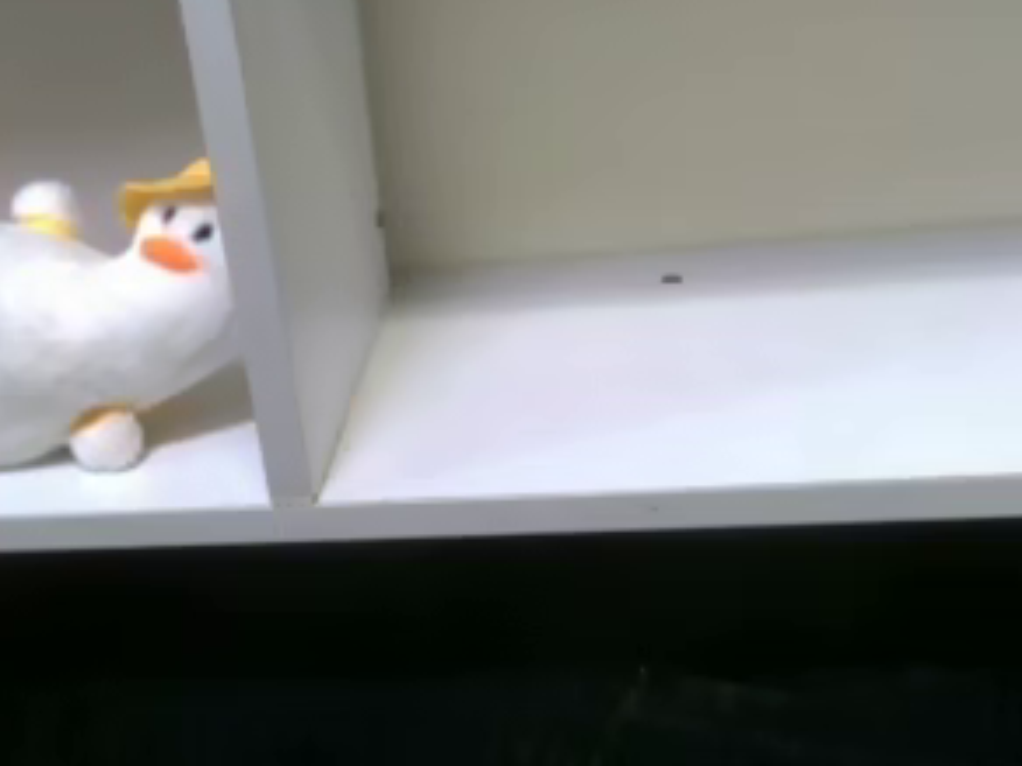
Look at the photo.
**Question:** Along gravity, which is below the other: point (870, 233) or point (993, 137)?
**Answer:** Point (870, 233).

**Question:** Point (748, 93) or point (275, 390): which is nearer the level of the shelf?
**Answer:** Point (275, 390).

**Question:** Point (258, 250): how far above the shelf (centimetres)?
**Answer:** About 7.3 cm.

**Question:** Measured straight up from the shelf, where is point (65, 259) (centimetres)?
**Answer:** About 6.2 cm.

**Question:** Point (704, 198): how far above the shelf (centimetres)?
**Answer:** About 2.0 cm.

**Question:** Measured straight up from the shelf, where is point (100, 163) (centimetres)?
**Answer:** About 6.4 cm.

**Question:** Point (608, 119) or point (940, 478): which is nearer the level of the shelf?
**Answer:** Point (940, 478).

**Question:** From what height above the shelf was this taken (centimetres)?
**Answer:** About 15.5 cm.

